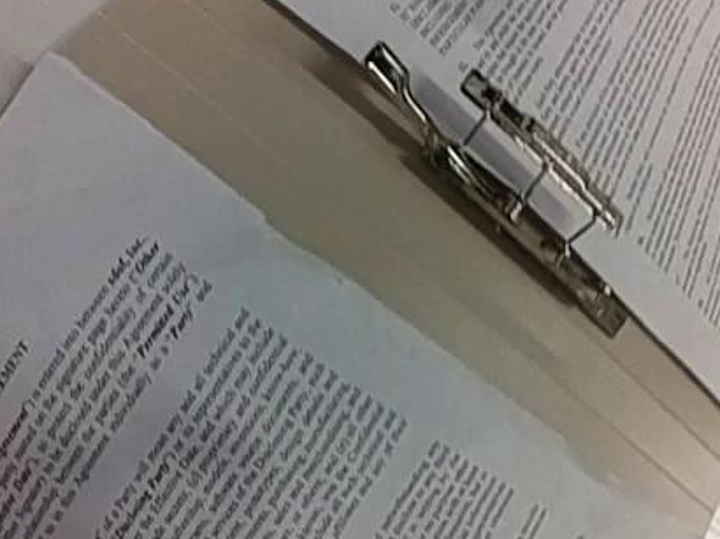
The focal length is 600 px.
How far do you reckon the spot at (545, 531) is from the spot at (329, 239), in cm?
12.9 centimetres.
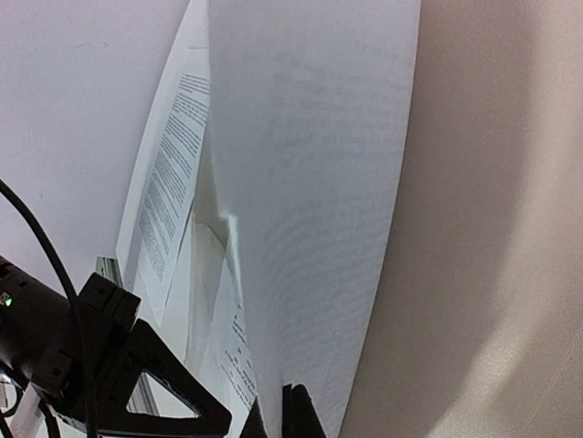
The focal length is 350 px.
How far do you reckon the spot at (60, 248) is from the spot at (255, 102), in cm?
64.2 centimetres.
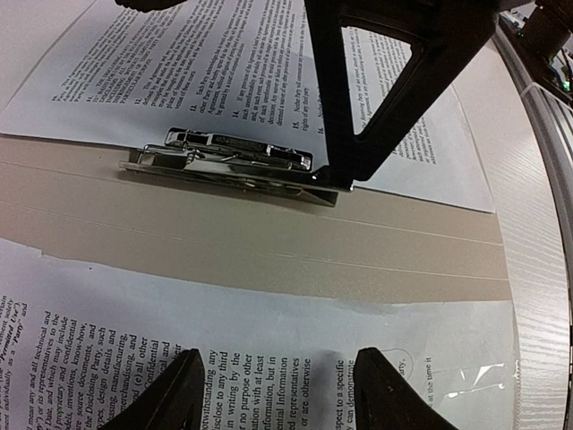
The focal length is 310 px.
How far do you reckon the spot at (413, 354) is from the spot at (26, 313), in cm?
16.9 centimetres.
